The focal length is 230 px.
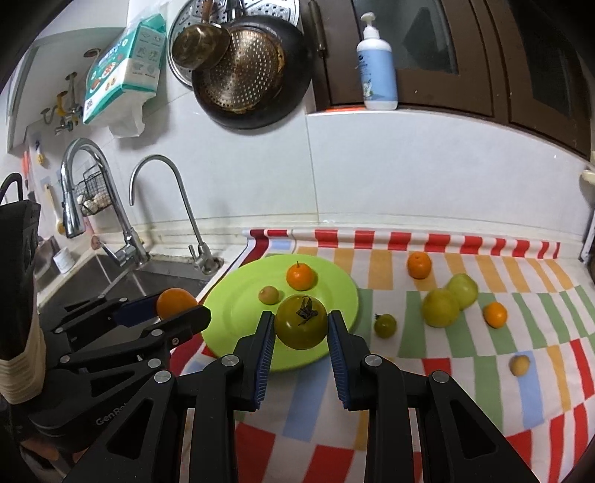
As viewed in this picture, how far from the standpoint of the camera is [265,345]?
8.9 centimetres

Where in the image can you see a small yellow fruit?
[519, 366]

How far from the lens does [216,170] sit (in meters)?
0.43

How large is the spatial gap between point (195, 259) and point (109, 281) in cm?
36.3

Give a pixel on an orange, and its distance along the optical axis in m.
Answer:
(419, 265), 0.314 m

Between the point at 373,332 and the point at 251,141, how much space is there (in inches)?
14.81

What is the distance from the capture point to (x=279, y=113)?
0.33 metres

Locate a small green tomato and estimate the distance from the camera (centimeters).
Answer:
(385, 326), 24.4 centimeters

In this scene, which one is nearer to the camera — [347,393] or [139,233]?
[347,393]

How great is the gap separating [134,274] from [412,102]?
2.507 ft

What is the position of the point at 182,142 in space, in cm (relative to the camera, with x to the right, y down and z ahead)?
(-26.0, -24.9, 41.1)

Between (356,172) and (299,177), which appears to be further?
(299,177)

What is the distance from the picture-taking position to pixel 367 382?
0.07 metres

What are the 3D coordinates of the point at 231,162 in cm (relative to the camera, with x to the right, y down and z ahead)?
(-13.6, -18.5, 41.4)

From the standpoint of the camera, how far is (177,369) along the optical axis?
0.24 metres

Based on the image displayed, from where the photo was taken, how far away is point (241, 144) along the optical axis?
0.39 metres

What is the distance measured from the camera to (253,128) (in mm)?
361

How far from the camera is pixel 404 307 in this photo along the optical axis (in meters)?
0.29

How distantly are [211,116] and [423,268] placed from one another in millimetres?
452
